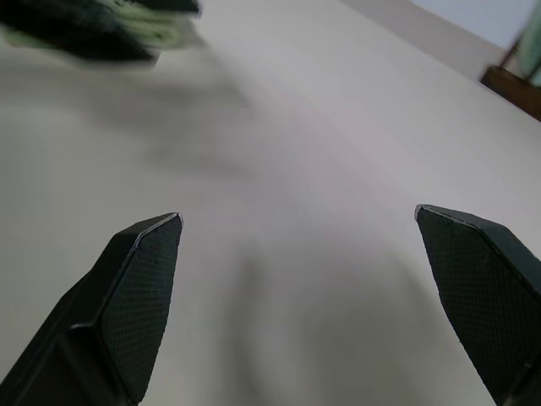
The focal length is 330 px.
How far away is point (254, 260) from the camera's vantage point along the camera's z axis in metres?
0.164

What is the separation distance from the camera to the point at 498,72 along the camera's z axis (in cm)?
39.3

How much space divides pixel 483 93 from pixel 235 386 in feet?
1.404

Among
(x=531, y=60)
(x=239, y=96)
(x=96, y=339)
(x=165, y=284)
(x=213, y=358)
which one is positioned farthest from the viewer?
(x=531, y=60)

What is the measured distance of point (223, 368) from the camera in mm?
126

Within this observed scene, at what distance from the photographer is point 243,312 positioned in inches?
5.71

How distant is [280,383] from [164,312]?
2.60 inches

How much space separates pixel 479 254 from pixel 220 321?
0.102m

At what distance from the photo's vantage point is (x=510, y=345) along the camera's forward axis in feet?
0.208

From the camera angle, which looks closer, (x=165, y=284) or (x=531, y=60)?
(x=165, y=284)

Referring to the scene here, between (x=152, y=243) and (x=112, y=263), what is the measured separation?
0.044 ft

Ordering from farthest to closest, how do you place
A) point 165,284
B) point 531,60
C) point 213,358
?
1. point 531,60
2. point 213,358
3. point 165,284

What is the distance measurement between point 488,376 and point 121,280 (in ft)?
0.255

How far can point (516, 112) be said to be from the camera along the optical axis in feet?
1.210

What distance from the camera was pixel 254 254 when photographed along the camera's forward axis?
0.167 metres

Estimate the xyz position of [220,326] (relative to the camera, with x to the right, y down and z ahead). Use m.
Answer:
(-0.019, 0.052, 0.137)

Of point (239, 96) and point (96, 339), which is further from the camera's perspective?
point (239, 96)

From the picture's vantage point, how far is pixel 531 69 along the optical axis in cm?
37.6

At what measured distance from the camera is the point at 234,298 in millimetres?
149

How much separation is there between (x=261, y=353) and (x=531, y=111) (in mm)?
413

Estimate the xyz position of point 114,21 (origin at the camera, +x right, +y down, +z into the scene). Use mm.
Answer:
(-63, -75, 138)

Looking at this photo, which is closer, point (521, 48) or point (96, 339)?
point (96, 339)

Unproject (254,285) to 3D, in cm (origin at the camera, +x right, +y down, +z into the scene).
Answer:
(-0.6, 3.9, 15.6)
